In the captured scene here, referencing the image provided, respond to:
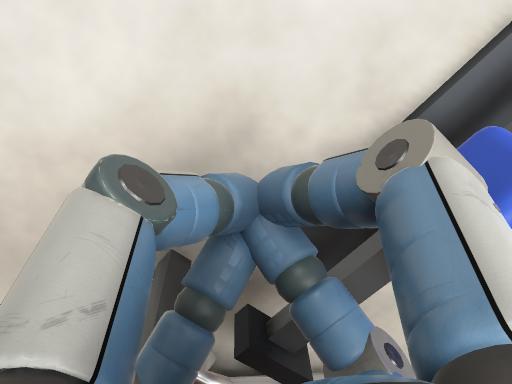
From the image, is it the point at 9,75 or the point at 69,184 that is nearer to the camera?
the point at 9,75

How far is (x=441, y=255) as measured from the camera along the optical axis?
0.203 feet

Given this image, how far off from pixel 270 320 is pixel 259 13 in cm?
16.4

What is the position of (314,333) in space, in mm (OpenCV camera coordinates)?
(19, 46, 128)

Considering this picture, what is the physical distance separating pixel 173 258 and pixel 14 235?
3.90 inches

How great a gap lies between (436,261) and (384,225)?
18mm

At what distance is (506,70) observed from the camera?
0.650 feet

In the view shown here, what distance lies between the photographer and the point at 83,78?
0.200 m

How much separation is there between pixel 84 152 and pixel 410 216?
0.638 ft

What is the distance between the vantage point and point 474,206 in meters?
0.066

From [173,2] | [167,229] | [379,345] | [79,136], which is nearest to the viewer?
[167,229]

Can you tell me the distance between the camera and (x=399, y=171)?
8.3 centimetres

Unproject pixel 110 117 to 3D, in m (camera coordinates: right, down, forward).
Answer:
(-0.077, -0.040, 0.210)

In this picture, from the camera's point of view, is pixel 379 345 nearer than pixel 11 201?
Yes

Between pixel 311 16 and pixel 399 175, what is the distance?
0.442ft

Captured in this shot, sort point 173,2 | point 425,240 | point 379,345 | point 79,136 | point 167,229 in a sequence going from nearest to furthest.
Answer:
point 425,240 → point 167,229 → point 379,345 → point 173,2 → point 79,136

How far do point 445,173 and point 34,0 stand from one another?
193 mm

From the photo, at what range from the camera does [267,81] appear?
0.204 meters

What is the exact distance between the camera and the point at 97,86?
20.2cm

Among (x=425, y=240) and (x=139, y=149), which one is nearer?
(x=425, y=240)

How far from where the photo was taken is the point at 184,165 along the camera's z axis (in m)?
0.226

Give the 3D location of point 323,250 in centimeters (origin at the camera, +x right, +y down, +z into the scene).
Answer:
(4.3, 3.7, 25.1)

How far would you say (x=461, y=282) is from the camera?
2.24 inches
